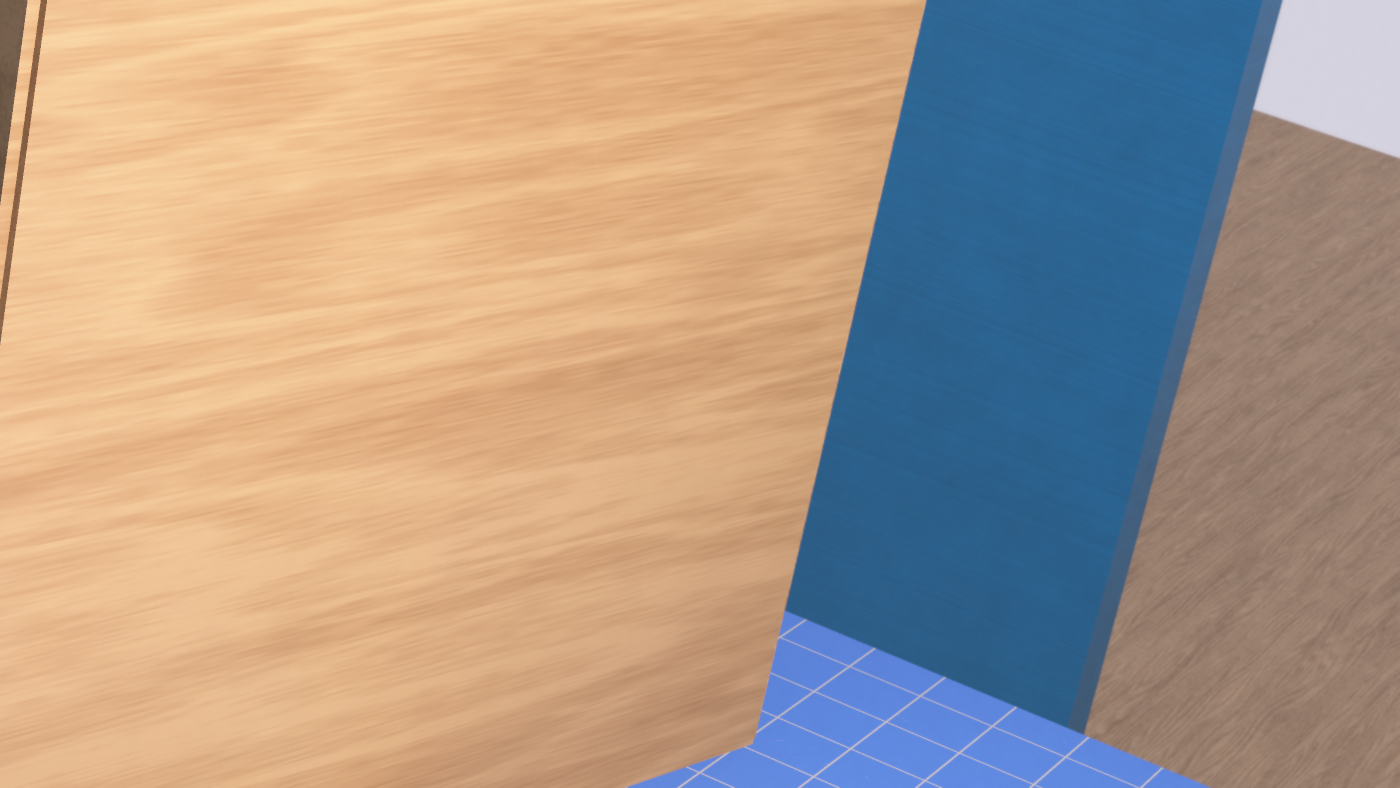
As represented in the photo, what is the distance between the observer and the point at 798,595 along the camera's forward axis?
117.73 inches

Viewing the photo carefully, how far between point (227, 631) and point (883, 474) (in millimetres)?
1514

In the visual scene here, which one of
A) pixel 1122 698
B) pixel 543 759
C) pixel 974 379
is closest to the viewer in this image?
pixel 543 759

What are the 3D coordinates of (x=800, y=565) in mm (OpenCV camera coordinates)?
(85, 144, 2982)

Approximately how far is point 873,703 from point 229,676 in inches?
19.02

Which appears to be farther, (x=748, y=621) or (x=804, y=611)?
(x=804, y=611)

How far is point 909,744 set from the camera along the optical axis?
5.950 feet

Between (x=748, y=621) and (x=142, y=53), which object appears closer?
(x=142, y=53)

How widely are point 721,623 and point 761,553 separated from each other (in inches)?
1.54

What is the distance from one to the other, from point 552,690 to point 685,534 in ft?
0.322

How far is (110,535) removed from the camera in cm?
137.6

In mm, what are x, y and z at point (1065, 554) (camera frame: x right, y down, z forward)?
(295, 130, 2862)

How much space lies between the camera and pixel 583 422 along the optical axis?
157.1cm

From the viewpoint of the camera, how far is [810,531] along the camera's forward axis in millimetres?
2969

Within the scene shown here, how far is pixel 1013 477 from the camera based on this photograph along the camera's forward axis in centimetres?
286.7

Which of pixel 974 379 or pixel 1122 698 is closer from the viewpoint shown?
pixel 974 379

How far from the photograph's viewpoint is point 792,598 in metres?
2.994

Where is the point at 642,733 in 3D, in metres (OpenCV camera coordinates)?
(-0.028, 0.163, 1.702)

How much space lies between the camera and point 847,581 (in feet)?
9.725

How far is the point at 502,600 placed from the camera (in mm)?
1578

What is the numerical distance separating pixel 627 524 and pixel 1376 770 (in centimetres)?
232.4

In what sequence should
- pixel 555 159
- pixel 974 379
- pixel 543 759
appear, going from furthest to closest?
pixel 974 379 → pixel 543 759 → pixel 555 159

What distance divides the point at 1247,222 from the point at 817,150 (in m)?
3.999
